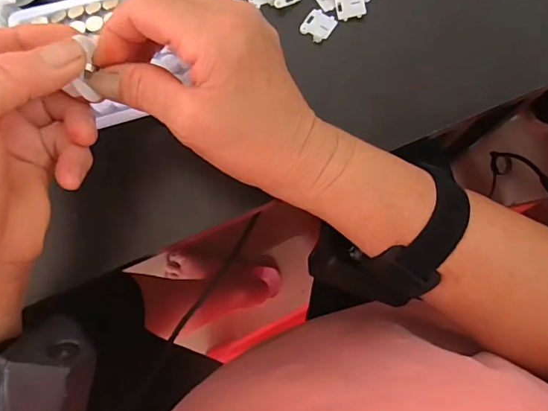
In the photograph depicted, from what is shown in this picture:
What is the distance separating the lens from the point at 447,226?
0.239 metres

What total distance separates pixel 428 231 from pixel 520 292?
6.0 cm

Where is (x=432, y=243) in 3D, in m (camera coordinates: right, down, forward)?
(0.087, 0.020, 0.241)

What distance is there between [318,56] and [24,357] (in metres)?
0.230

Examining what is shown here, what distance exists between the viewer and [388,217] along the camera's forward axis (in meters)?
0.230

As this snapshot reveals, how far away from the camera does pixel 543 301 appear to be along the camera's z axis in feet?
0.784

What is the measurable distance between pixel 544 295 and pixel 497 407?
3.01 inches

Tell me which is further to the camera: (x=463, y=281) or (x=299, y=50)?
(x=299, y=50)

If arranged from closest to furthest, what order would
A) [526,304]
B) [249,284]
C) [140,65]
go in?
[140,65], [526,304], [249,284]

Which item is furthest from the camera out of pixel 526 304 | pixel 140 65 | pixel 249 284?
pixel 249 284

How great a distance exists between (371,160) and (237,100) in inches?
3.19

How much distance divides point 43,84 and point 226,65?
82 millimetres

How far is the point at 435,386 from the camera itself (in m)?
0.221

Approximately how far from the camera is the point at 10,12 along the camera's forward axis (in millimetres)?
301

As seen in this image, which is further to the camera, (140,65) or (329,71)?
(329,71)

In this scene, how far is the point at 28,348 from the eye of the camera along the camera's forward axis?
20.3 cm

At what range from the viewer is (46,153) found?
0.248 meters

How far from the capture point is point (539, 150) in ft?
3.178

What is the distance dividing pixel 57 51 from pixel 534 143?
3.396 feet

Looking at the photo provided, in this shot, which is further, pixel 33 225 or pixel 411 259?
pixel 411 259

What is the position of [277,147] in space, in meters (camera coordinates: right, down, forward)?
(0.002, -0.029, 0.213)

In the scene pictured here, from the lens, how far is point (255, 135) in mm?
207

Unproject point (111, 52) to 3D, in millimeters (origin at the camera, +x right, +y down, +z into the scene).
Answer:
(-81, -77, 222)
